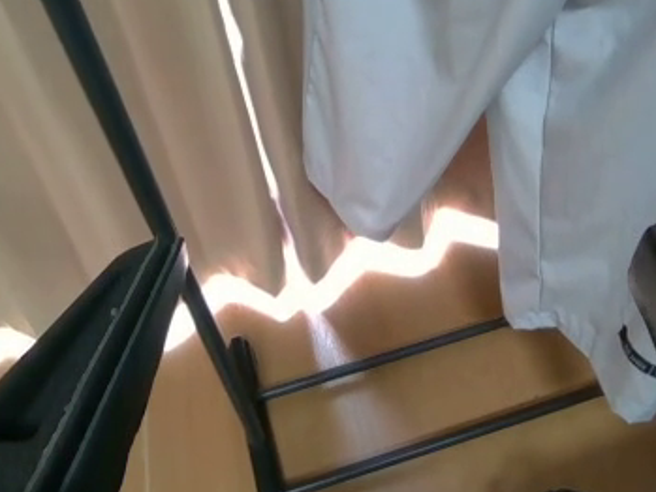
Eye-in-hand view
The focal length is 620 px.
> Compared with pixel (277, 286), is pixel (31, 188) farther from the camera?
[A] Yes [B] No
B
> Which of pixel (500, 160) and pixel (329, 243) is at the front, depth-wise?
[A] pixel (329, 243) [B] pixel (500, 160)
B
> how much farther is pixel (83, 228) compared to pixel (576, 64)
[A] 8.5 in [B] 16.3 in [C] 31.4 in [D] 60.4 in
B
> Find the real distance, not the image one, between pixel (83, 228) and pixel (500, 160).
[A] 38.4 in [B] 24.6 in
B
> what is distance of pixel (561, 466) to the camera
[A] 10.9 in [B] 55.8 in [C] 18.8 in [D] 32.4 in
D
